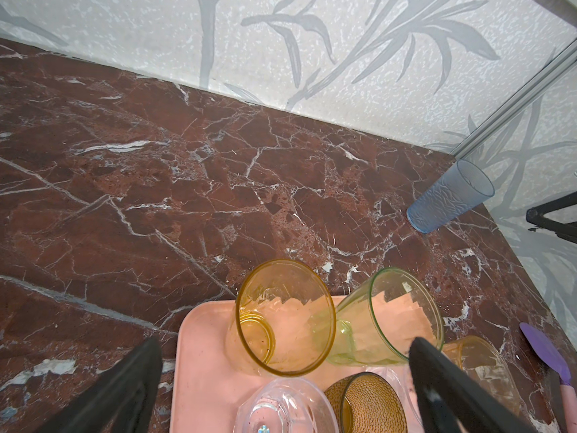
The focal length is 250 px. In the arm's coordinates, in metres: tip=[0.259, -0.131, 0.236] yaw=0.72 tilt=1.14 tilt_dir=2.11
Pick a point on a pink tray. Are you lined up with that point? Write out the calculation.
Pink tray: pixel (210, 388)
Going straight down, the gripper lands at: (208, 391)
Gap right in the picture ≈ 0.001 m
Gap up in the picture ≈ 0.002 m
Picture right, in the arm's axes = (cos(yaw), sin(yaw)) = (cos(0.72), sin(0.72)) = (0.752, 0.659)
Picture up, in the arm's axes = (-sin(yaw), cos(yaw)) = (-0.659, 0.752)
Move = gap right × picture right + gap up × picture up = 0.001 × (0.752, 0.659) + 0.002 × (-0.659, 0.752) = (-0.001, 0.002) m
Target = tip + move = (0.259, -0.131) + (-0.001, 0.002) = (0.258, -0.129) m
Length of the move = √((-0.001)² + 0.002²) = 0.002 m
Lined up (within 0.02 m)? 0.002 < 0.02, so yes
